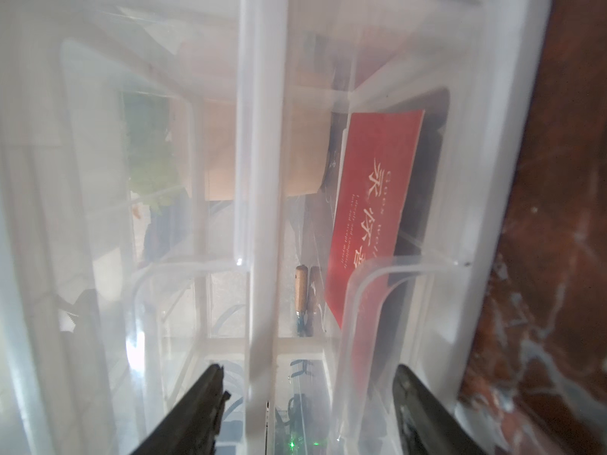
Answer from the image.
Q1. Give the depth of the spot at (266, 62) relative to the camera.
A1. Close to 6.9 centimeters.

Q2. In terms of depth, which comes first from the camera: the spot at (515, 439) or the spot at (33, 387)?
A2. Should be the spot at (515, 439).

Q3. How long would a straight line from the spot at (182, 399) to the spot at (483, 429) be?
A3. I'd say 9.2 centimeters.

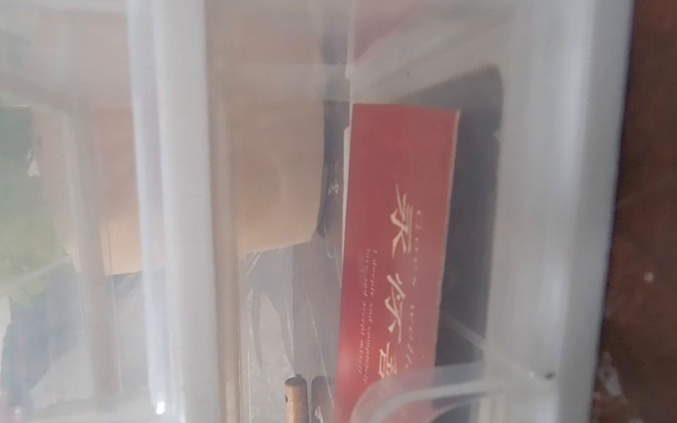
Q4. Give the depth of the spot at (540, 405) relative to the camera.
A4. Close to 9.7 centimeters.

Q5. How long would a straight line from the spot at (654, 71) to the spot at (227, 328) be?
A5. I'd say 7.6 centimeters.

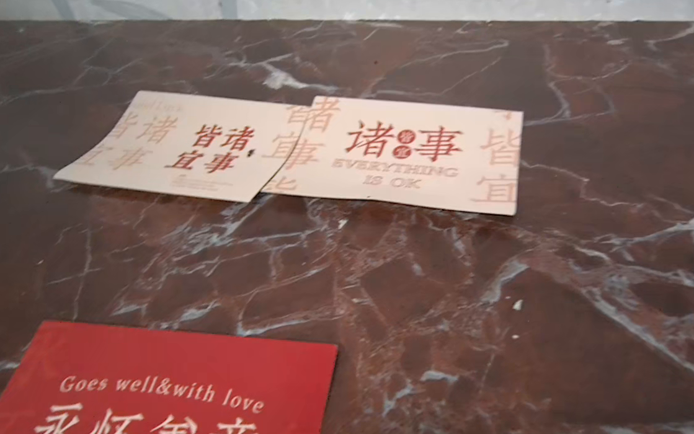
Q6. Give the depth of the spot at (620, 53) relative to the camera.
A6. Close to 30.3 centimeters.

Q7. How long would a straight line from the spot at (201, 333) to the spot at (640, 153) be?
A7. I'd say 25.8 centimeters.

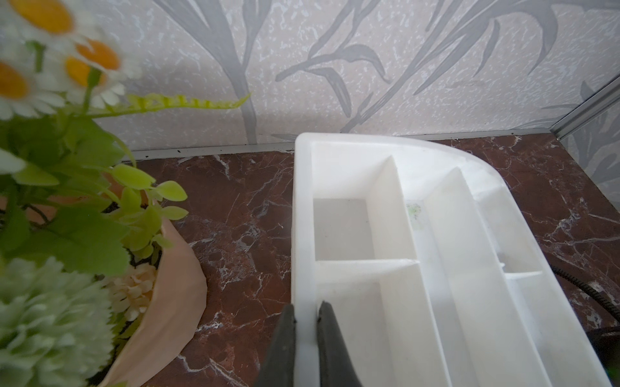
Q8. Give the depth of the spot at (515, 217) relative to the camera.
A8. Close to 15.8 centimeters.

Q9. How long would a straight line from the spot at (147, 178) to the spot at (314, 323) be?
A9. I'd say 10.4 centimeters.

